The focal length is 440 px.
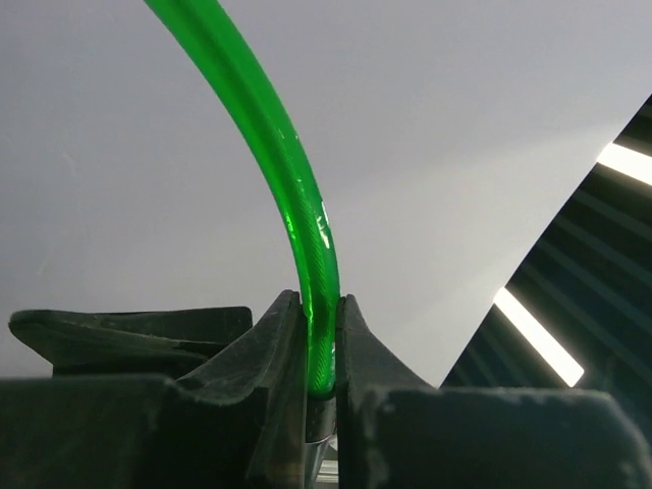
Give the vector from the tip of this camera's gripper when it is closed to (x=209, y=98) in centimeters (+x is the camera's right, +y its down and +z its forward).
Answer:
(-14.7, -20.6, 42.0)

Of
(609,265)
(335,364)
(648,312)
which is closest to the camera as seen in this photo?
(335,364)

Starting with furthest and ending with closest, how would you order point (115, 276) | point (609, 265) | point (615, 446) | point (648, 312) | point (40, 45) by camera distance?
point (609, 265) → point (648, 312) → point (115, 276) → point (40, 45) → point (615, 446)

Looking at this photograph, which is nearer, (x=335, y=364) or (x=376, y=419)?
(x=376, y=419)

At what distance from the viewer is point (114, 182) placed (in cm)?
59.1

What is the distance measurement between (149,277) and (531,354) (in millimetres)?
2722

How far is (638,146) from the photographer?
260.3 cm

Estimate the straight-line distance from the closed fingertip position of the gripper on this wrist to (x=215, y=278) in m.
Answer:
0.569

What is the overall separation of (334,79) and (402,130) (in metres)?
0.130

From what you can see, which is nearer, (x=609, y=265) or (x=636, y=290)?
(x=636, y=290)

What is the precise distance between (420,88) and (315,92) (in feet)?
0.506

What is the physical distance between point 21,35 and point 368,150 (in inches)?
17.39

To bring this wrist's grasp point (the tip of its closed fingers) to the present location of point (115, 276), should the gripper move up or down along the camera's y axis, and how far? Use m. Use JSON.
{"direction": "down", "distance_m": 0.028}

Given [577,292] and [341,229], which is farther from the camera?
[577,292]

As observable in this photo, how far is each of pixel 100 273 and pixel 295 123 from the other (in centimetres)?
35.6

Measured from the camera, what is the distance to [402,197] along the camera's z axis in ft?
2.335

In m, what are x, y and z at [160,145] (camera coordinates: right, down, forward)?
(-0.216, -0.130, 0.582)

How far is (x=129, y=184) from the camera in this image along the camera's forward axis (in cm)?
59.7

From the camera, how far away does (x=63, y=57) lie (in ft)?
1.680

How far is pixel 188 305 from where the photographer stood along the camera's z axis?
0.702 meters

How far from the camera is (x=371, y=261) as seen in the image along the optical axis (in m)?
0.758

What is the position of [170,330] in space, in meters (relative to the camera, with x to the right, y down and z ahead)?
(-0.077, 0.043, 0.220)

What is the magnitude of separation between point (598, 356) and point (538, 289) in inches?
22.89

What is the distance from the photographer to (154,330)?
214 mm

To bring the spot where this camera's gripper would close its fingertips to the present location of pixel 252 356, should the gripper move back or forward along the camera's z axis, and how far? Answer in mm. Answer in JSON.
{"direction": "back", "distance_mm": 60}

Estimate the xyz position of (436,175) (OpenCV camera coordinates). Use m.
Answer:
(0.179, -0.111, 0.709)

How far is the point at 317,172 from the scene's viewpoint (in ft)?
2.142
